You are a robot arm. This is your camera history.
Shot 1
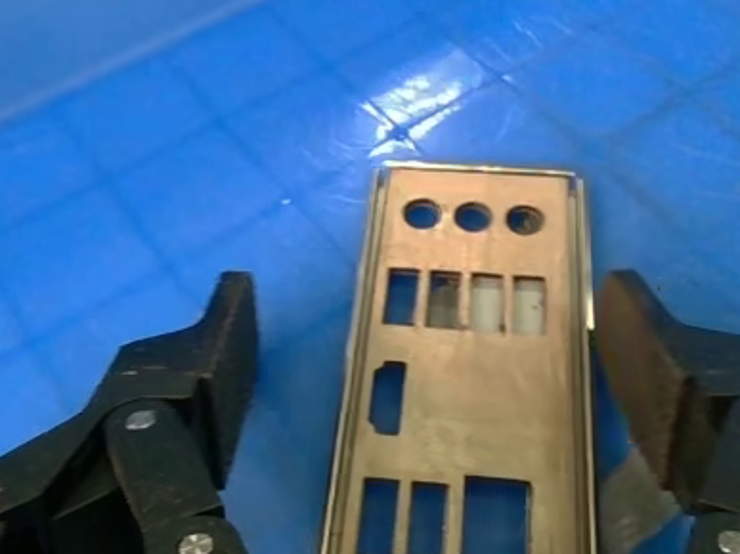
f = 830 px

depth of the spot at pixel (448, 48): 26.6 centimeters
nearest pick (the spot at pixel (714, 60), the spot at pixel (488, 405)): The spot at pixel (488, 405)
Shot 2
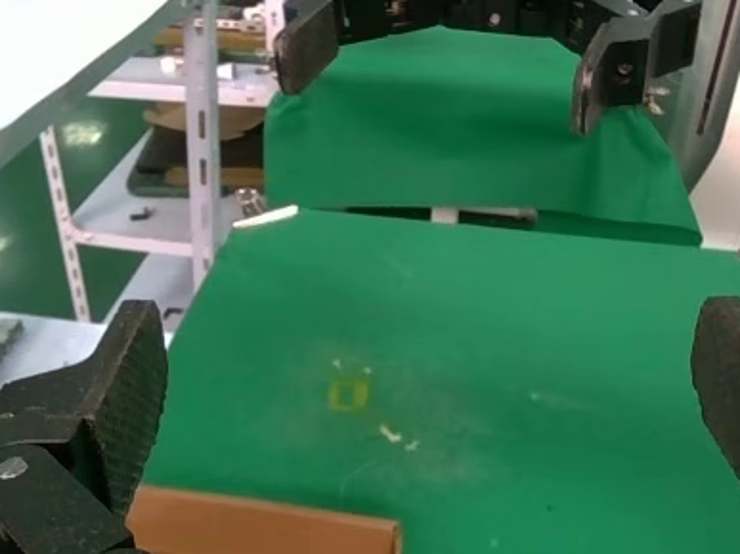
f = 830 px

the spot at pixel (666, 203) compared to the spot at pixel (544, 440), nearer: The spot at pixel (544, 440)
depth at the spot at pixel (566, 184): 141.1 centimeters
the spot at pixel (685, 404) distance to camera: 68.9 centimeters
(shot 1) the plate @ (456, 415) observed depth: 18.5 centimeters
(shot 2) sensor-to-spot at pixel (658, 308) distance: 80.2 centimeters
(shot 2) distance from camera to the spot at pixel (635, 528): 58.1 centimeters
